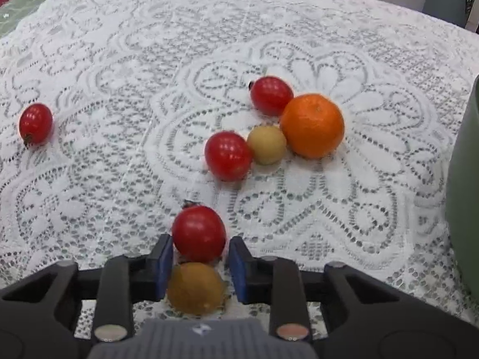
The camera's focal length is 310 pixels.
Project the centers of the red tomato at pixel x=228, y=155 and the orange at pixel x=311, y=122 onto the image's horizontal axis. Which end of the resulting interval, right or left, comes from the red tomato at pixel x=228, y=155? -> left
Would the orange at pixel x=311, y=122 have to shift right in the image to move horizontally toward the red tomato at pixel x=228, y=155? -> no
